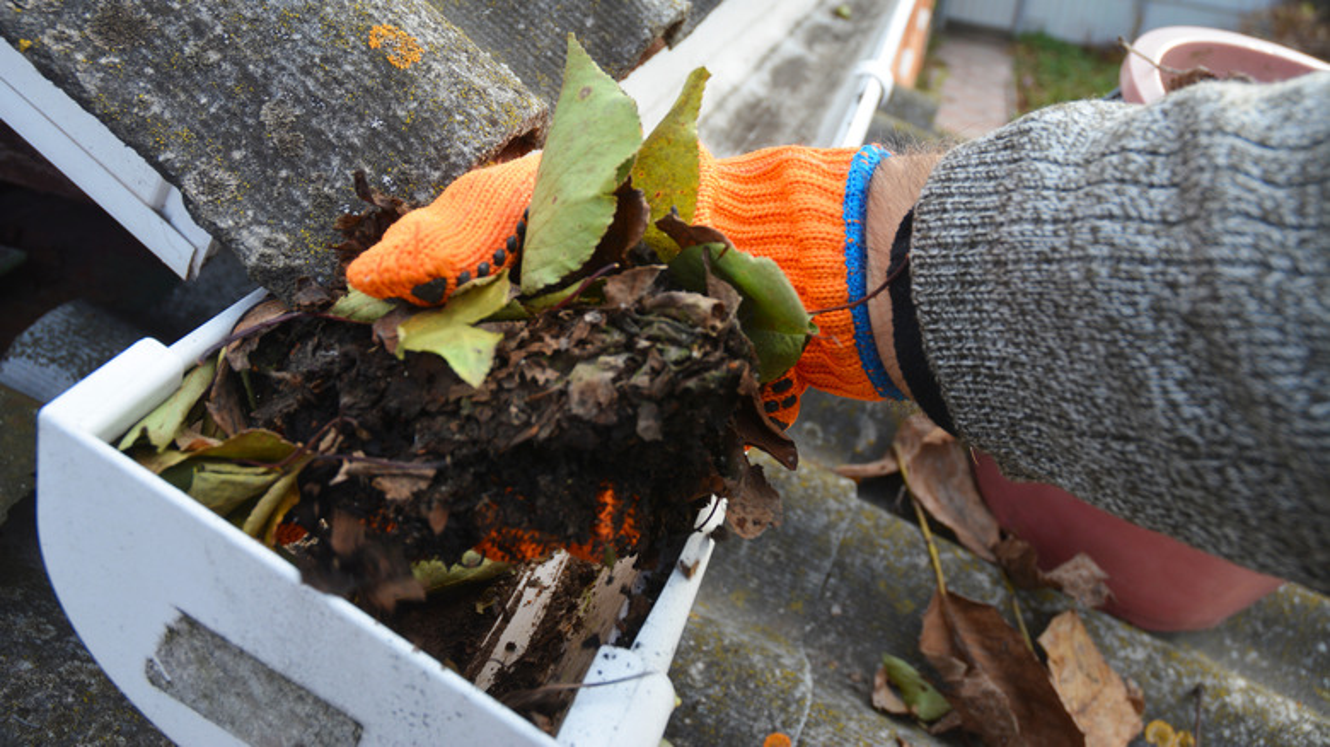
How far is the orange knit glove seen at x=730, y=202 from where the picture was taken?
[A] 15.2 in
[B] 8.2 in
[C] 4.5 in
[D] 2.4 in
[A]
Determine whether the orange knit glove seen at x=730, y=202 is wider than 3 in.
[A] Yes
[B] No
[A]
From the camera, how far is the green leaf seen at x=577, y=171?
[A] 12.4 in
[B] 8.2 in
[A]
